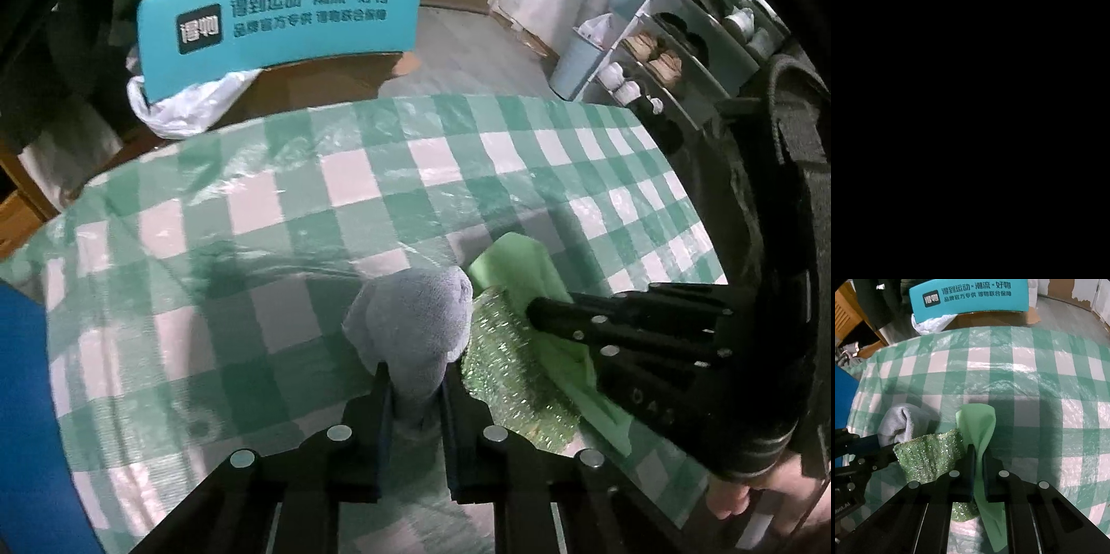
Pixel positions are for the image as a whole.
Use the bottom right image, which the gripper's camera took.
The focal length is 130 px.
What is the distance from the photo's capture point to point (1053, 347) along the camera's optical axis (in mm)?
135

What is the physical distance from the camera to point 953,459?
4.69 inches

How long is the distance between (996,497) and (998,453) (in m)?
0.07

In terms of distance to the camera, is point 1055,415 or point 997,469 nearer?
point 997,469

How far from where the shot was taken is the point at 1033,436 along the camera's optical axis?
130 mm

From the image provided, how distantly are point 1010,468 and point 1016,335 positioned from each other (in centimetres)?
16.9

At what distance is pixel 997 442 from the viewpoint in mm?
137

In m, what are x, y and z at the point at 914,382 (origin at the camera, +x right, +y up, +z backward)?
(-0.087, 0.050, -0.177)

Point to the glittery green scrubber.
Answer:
(932, 452)

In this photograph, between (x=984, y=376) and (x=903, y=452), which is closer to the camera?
(x=903, y=452)

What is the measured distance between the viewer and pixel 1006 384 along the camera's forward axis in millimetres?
148

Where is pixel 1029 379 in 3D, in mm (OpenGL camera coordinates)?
(69, 45, -142)

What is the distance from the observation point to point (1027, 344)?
0.14 m

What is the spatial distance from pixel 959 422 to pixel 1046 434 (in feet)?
0.32

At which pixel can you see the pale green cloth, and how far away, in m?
(980, 423), 0.116 m

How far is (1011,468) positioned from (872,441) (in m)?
0.15

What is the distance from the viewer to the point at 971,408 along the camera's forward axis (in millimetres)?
124

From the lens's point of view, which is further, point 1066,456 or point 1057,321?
point 1057,321

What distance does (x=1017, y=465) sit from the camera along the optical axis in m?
0.13
